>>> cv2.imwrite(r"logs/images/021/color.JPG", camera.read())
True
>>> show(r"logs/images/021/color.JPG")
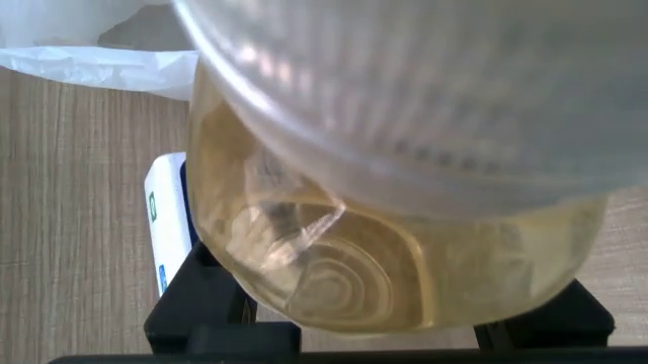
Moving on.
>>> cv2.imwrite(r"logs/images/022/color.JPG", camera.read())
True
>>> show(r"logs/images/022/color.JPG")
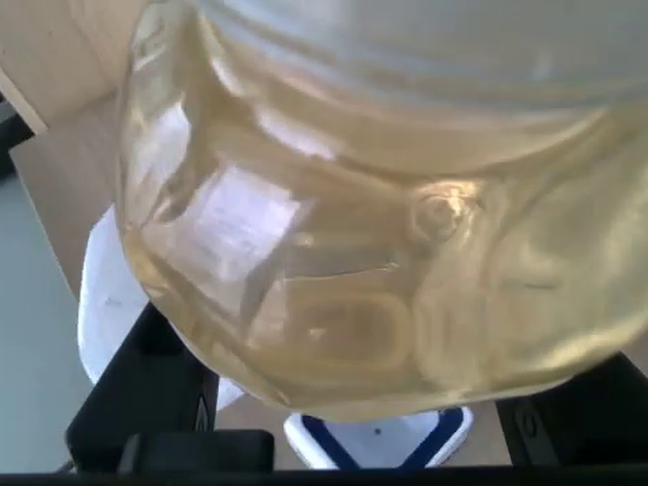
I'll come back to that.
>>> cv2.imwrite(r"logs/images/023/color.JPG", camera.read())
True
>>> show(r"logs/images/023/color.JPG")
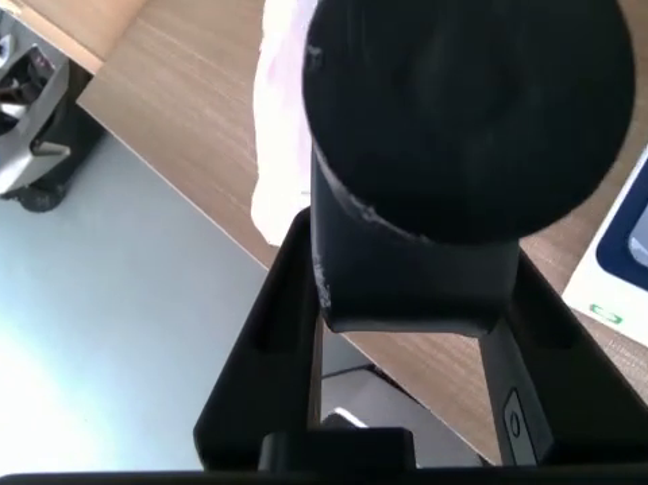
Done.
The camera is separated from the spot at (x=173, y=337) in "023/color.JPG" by 1319 millimeters.
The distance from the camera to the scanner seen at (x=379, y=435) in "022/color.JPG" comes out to 310 millimeters.
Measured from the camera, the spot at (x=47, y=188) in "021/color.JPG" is 198 millimeters away.
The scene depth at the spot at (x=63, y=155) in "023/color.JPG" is 1547 millimeters.
